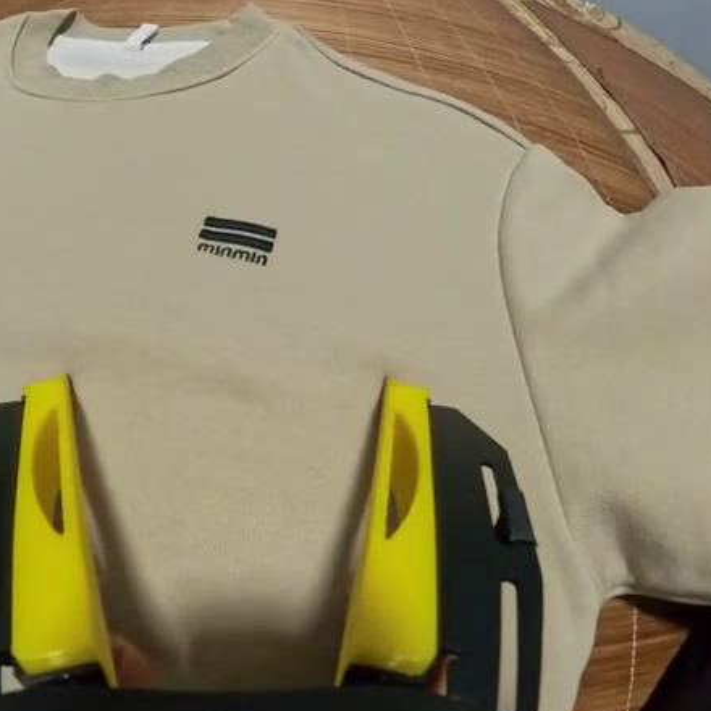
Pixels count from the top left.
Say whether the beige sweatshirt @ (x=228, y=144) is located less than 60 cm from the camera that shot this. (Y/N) Y
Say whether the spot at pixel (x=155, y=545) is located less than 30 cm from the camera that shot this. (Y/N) Y
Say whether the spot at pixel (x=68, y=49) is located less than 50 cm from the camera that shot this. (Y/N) Y
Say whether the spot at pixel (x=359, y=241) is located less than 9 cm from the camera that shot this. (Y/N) N
